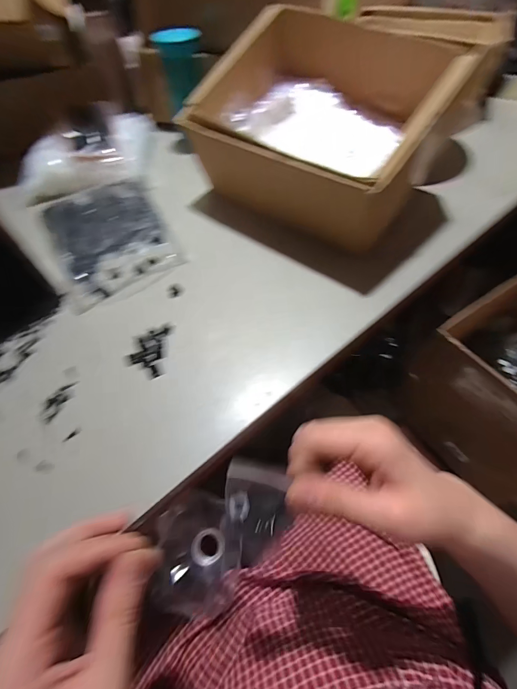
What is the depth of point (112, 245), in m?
0.44
